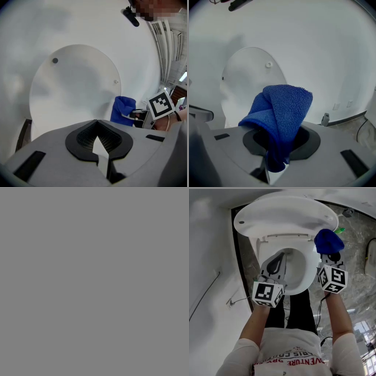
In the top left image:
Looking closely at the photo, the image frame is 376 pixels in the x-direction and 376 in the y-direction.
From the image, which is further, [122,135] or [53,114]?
[53,114]

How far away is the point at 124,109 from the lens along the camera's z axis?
0.624ft

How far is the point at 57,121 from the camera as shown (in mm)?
193

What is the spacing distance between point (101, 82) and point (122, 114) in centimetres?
15.7

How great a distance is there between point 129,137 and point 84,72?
204 millimetres

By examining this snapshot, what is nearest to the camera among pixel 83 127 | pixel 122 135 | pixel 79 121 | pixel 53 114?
pixel 122 135

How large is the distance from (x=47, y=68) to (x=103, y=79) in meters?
0.20

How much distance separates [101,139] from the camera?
0.292ft

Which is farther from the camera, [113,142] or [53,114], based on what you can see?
[53,114]

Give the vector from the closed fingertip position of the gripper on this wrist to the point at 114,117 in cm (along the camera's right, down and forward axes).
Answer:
(7.8, 5.1, 11.1)

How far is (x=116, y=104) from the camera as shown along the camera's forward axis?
0.22 meters

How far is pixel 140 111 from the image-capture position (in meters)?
0.14

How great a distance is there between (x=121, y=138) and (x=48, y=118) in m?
0.24

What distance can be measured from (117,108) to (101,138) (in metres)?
0.16

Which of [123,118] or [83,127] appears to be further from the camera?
[123,118]

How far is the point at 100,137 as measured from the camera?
3.61 inches

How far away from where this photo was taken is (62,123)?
0.678 feet

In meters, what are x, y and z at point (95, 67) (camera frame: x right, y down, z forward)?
(0.007, -0.101, 0.201)

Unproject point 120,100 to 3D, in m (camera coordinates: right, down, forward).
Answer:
(0.115, 0.029, 0.218)

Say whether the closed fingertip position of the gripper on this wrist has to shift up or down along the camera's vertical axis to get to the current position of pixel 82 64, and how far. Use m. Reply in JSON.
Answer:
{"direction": "up", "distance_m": 0.153}

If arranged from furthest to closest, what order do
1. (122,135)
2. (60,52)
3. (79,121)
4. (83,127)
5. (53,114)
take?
(79,121)
(53,114)
(60,52)
(83,127)
(122,135)

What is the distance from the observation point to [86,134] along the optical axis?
0.238ft

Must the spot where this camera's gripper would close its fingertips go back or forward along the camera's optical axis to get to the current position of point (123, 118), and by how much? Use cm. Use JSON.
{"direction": "forward", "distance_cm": 8.4}

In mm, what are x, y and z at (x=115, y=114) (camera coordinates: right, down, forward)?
(94, 90, 222)

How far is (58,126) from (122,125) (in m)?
0.25

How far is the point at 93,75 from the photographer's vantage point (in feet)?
0.68

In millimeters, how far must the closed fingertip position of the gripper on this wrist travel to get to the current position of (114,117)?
145
